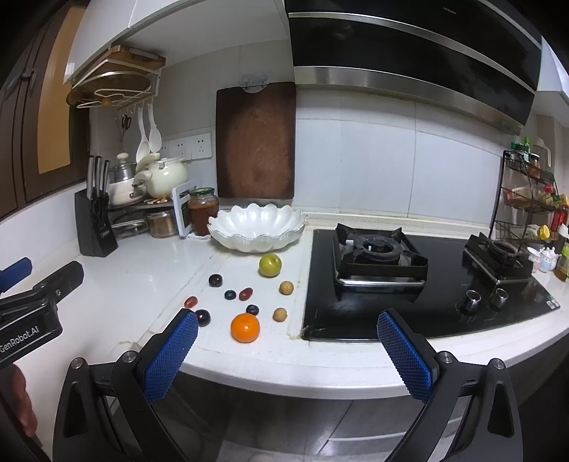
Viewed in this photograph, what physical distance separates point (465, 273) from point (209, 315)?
611 millimetres

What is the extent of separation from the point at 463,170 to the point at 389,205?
0.343 metres

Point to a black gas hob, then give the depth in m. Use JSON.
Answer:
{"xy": [408, 280], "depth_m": 0.411}

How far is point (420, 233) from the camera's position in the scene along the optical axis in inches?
26.80

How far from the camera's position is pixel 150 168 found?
0.592 meters

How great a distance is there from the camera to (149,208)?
63.1 centimetres

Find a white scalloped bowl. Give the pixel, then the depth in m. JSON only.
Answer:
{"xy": [256, 227], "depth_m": 0.709}

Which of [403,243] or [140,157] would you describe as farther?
[140,157]

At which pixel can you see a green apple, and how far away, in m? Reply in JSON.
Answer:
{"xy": [270, 265], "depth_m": 0.449}

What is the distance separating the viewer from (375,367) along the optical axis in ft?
0.833

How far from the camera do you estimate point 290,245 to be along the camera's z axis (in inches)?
23.96

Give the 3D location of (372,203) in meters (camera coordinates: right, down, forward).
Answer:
(0.291, -0.141, 0.701)

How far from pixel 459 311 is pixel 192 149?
921 mm

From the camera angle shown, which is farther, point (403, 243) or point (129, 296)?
point (403, 243)

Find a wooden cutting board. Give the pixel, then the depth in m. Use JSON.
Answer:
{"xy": [256, 141], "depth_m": 0.643}

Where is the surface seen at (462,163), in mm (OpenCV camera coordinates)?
(637, -296, 570)

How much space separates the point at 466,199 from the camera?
62.0cm

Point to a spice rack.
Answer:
(530, 198)

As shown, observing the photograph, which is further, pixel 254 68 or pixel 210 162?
pixel 210 162

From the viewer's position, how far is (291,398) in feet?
0.899

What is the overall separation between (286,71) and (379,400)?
34.31 inches

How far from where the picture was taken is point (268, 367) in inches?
10.45
